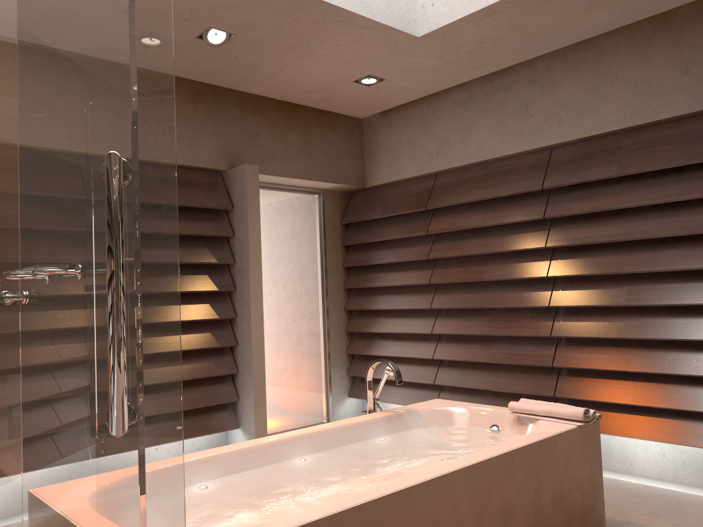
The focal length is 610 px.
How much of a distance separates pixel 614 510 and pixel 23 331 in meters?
2.88

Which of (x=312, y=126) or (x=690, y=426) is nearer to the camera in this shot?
(x=690, y=426)

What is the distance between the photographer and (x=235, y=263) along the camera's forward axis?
4247mm

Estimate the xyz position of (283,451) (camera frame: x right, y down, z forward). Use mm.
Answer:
(-278, 763, 2474)

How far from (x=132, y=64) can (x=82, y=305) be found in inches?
14.9

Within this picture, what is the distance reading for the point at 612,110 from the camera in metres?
3.66

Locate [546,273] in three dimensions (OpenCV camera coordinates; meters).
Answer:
(1.25, 0.06, 3.89)

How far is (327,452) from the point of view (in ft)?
8.42

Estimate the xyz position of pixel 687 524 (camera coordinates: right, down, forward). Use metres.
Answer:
(1.49, 1.16, 2.70)

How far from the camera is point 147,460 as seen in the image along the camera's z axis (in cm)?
92

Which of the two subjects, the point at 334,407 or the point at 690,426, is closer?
the point at 690,426

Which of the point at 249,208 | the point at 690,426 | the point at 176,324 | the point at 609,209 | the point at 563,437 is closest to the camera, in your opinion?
the point at 176,324

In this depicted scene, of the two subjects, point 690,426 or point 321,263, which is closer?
point 690,426

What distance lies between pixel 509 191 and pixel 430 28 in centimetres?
128

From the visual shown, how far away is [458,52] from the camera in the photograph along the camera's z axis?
3642 mm

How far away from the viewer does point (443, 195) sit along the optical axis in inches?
180

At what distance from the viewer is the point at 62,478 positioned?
34.7 inches

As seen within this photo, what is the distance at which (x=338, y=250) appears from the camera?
210 inches

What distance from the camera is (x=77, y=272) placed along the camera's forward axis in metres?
0.90

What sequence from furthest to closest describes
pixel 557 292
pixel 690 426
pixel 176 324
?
pixel 557 292
pixel 690 426
pixel 176 324

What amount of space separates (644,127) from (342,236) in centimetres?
260

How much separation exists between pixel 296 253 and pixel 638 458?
2875 mm

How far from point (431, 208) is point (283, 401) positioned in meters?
1.93
